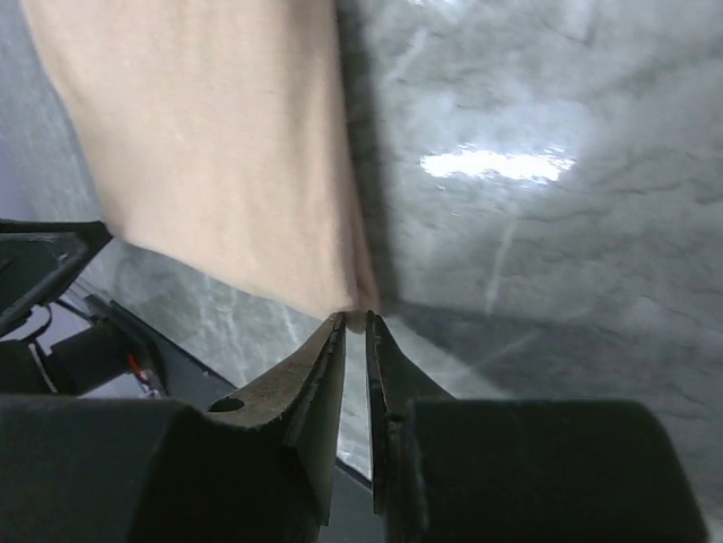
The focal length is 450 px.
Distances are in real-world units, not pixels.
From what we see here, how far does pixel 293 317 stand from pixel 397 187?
0.10 meters

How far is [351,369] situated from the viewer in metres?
0.19

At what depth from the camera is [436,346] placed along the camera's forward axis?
0.15m

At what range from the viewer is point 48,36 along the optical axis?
0.786ft

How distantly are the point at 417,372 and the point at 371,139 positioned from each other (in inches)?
2.78

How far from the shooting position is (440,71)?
0.11 meters

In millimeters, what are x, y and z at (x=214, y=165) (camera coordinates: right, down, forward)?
(-63, -41, 178)

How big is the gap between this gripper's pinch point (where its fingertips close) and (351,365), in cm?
4.7

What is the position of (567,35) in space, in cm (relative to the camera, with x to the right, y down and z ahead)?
(3.8, -4.5, 8.5)

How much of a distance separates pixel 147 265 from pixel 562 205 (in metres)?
0.32

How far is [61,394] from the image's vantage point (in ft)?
1.39

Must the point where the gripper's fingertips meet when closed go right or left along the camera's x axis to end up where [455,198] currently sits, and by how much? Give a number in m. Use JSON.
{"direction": "right", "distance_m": 0.028}

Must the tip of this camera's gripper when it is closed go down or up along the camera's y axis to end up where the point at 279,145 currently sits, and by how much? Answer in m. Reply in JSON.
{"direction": "up", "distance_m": 0.057}

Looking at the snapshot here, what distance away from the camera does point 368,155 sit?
5.26 inches

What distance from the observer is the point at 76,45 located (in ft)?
0.75

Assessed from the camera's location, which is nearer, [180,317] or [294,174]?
[294,174]

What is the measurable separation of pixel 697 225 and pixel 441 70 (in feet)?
0.21

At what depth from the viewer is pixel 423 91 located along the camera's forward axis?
0.366 feet

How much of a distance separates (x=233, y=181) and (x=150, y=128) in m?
0.07

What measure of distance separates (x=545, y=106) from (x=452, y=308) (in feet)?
0.21

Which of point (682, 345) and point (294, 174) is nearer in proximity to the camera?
point (682, 345)

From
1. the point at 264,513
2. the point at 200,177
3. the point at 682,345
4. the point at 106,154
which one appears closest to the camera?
the point at 264,513

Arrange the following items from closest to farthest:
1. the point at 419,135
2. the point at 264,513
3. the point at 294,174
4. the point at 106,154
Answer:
the point at 264,513, the point at 419,135, the point at 294,174, the point at 106,154

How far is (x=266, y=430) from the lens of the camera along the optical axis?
61mm

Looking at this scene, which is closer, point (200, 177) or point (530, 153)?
point (530, 153)

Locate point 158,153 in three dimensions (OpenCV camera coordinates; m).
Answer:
(-0.103, -0.056, 0.215)

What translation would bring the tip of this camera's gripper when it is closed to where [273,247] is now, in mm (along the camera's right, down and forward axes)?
(-30, -26, 14)
